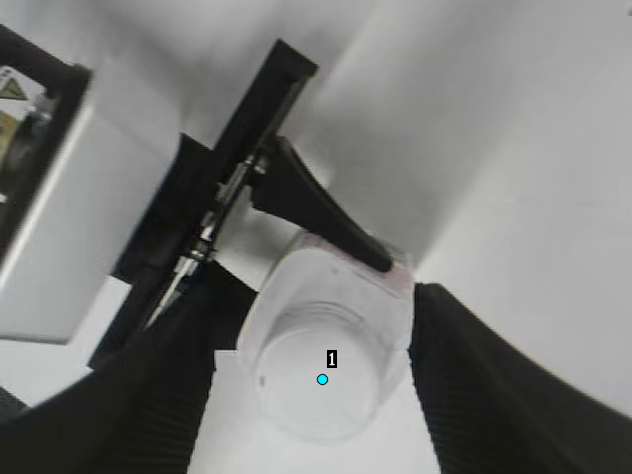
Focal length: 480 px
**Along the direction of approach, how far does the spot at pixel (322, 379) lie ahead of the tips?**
0.011 meters

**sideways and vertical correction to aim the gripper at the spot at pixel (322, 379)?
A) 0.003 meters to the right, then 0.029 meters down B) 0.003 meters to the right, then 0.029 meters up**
A

